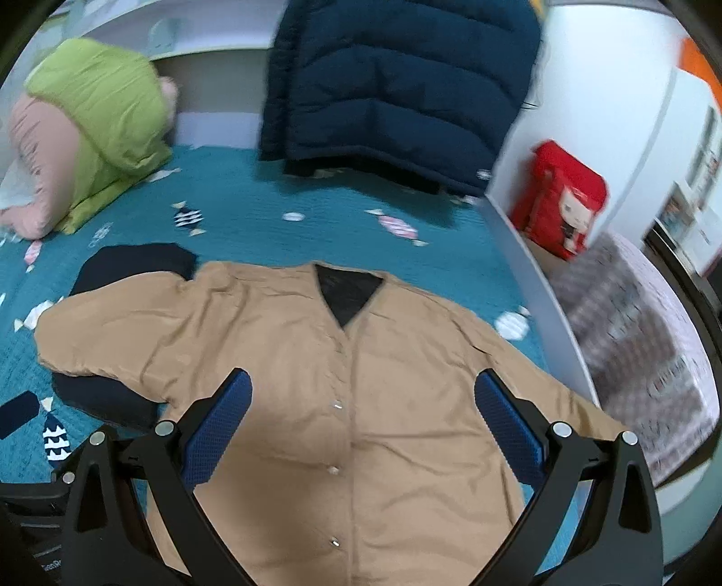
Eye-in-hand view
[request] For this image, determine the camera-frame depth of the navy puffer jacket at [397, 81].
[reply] 17.2 inches
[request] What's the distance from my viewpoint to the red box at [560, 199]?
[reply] 30.2 inches
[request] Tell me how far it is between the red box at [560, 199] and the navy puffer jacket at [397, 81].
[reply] 28.4 inches
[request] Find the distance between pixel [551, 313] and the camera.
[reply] 18.7 inches
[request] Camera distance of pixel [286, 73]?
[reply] 16.0 inches
